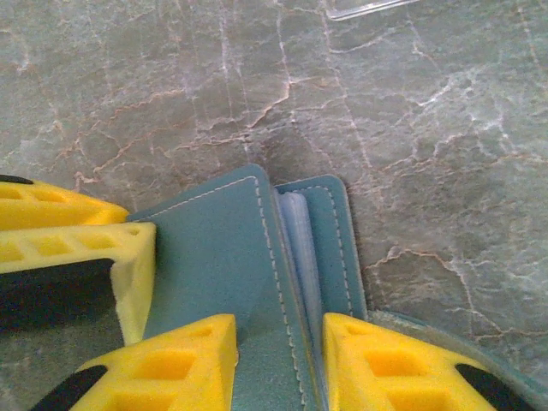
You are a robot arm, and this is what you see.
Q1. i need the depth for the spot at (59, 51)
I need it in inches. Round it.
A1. 6 in

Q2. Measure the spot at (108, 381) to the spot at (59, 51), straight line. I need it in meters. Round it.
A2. 0.15 m

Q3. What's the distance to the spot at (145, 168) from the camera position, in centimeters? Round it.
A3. 13 cm

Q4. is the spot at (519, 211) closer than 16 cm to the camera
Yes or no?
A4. yes

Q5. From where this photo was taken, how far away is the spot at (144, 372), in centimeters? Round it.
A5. 7 cm

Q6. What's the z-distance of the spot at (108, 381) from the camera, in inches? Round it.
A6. 2 in

